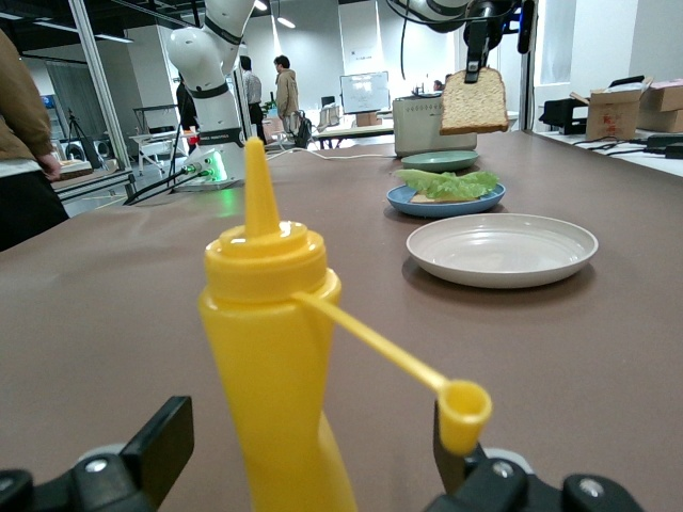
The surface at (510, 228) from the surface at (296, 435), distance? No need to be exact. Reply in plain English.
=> approx 18 inches
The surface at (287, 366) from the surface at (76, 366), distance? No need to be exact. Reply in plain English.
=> approx 12 inches
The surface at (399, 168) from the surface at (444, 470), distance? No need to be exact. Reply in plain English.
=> approx 41 inches
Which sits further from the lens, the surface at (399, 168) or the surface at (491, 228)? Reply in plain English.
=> the surface at (399, 168)
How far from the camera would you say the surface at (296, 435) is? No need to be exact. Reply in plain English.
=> Depth: 6 inches.
